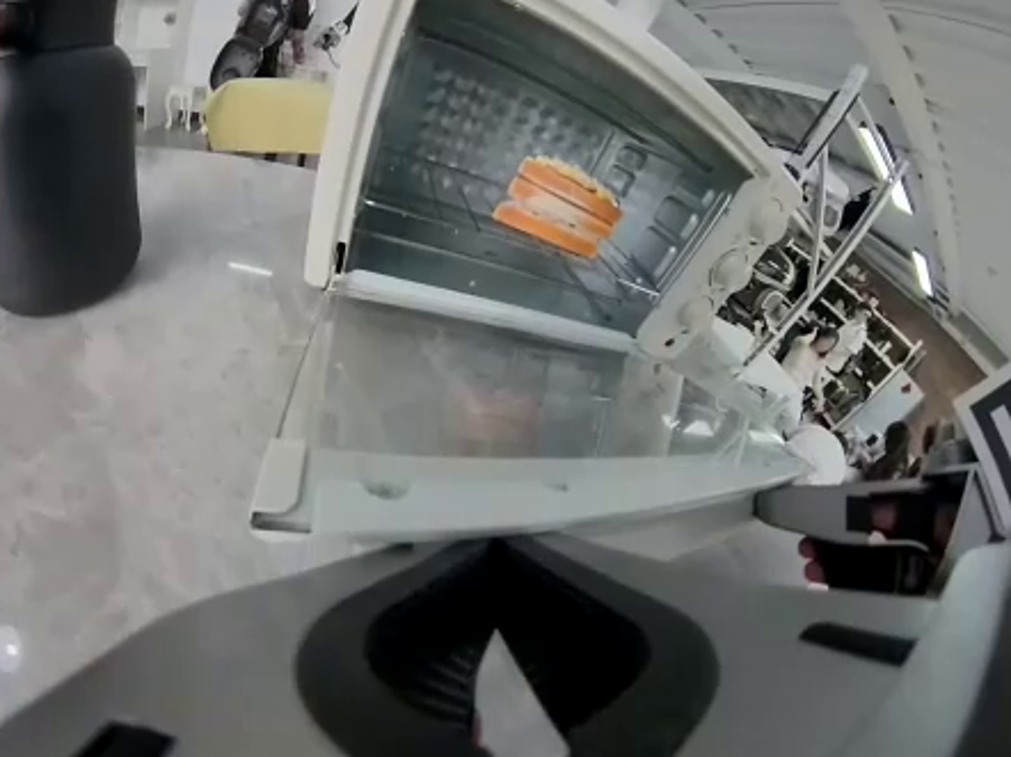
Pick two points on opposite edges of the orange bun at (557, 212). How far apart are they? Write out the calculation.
Physical size ≈ 7.3 cm
Endpoints: (543, 241), (579, 169)
Size in pixels = √((579 − 543)² + (241 − 169)²) = 80 px
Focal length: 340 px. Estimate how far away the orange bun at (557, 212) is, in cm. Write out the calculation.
Distance from the camera = focal length × physical size ÷ size in pixels = 340 × 7.3 ÷ 80 = 31.0 cm
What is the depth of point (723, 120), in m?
0.204
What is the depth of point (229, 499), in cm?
13.4
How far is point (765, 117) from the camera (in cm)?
126.2
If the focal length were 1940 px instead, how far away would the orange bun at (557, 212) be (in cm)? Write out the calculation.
Distance from the camera = focal length × physical size ÷ size in pixels = 1940 × 7.3 ÷ 80 = 177.0 cm
